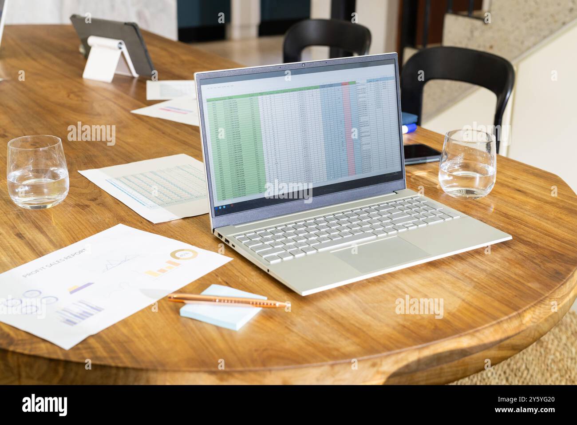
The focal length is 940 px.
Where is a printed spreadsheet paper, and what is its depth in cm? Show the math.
Position in the image: (157, 186)
Edges: (78, 172), (205, 192)
Span in the image = √((205 - 78)² + (192 - 172)²) = 129 px
Physical span ≈ 19.9 cm
Distance from the camera = focal length × physical span / span in the image = 940 × 19.9 / 129 = 145.0 cm
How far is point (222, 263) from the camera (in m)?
1.210
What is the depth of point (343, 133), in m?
1.341
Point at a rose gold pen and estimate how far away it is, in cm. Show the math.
Position in the image: (225, 300)
Edges: (168, 296), (286, 305)
Span in the image = √((286 - 168)² + (305 - 296)²) = 118 px
Physical span ≈ 14.0 cm
Distance from the camera = focal length × physical span / span in the image = 940 × 14.0 / 118 = 111.5 cm
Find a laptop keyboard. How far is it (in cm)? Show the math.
Position in the image: (344, 228)
Edges: (239, 242), (459, 212)
Span in the image = √((459 - 239)² + (242 - 212)²) = 222 px
Physical span ≈ 30.0 cm
Distance from the camera = focal length × physical span / span in the image = 940 × 30.0 / 222 = 127.0 cm
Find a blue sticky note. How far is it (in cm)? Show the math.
Position in the image: (223, 311)
Edges: (180, 311), (261, 308)
Span in the image = √((261 - 180)² + (311 - 308)²) = 81 px
Physical span ≈ 9.5 cm
Distance from the camera = focal length × physical span / span in the image = 940 × 9.5 / 81 = 110.2 cm
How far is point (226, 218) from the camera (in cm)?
126.8
